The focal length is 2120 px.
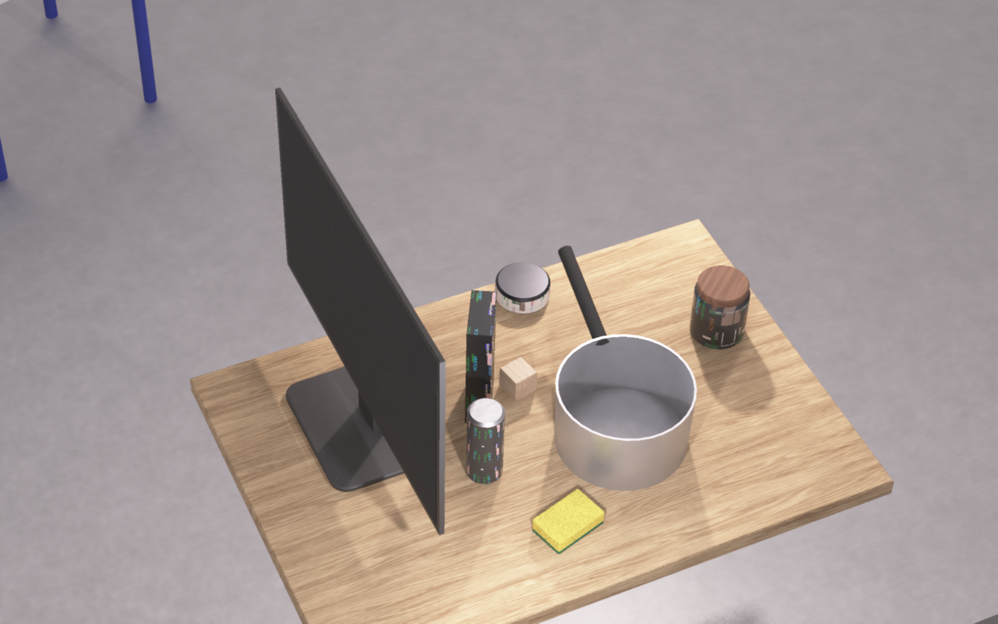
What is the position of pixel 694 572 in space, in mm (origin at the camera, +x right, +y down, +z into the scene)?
(346, 463, 3768)

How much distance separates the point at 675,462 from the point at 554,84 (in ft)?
5.879

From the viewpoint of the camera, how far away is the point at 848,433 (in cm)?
311.0

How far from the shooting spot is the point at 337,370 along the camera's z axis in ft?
10.360

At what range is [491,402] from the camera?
9.703ft

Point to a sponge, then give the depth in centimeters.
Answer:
[568, 521], 295.3 centimeters

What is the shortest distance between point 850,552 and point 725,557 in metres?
0.226

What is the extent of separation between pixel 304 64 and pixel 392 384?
1.973 metres

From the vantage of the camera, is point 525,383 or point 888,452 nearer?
point 525,383

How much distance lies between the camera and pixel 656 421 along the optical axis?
122.51 inches

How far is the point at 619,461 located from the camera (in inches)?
117.20

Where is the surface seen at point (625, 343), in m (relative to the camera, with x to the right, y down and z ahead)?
(0.184, 0.046, 3.087)

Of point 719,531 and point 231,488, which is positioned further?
point 231,488

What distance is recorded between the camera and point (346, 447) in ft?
10.030

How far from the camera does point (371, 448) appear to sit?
3.057 meters

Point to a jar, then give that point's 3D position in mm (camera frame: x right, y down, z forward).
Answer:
(720,307), at (328, -6, 3152)

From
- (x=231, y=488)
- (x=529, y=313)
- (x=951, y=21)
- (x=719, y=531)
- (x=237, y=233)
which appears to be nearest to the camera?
(x=719, y=531)

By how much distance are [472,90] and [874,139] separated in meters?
0.876

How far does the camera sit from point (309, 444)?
3067mm
